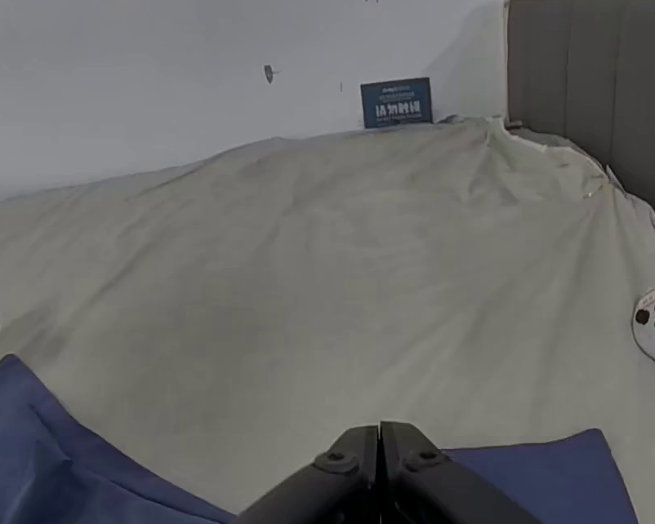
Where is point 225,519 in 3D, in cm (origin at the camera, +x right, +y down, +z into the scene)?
(-7.5, 18.0, 29.3)

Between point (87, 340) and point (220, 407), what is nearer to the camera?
point (220, 407)

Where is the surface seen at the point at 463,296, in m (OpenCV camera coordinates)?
(0.136, 0.036, 0.454)

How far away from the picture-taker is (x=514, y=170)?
703 mm

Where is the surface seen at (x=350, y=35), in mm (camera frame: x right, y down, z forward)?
(46, -549, 1040)

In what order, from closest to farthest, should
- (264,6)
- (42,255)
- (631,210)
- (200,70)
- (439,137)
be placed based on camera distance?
(631,210), (42,255), (439,137), (264,6), (200,70)

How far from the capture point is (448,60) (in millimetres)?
1071

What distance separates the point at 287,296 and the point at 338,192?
0.283 meters

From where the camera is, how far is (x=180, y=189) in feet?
2.951

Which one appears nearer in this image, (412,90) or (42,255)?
(42,255)

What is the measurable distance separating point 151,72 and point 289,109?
1.216 ft

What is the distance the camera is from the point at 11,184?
118.1 centimetres

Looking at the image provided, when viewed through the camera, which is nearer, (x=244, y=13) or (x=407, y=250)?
(x=407, y=250)

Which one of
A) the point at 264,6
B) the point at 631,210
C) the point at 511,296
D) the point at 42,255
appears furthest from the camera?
the point at 264,6

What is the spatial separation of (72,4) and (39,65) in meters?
0.187

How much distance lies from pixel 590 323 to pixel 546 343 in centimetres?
5.2

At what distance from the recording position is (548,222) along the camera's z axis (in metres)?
0.541

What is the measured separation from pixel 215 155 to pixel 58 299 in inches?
26.91

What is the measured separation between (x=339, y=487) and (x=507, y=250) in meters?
0.476

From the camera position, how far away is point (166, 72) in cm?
106.5

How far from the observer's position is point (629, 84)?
518mm

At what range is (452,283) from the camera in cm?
47.8

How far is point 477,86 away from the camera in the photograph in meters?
1.106
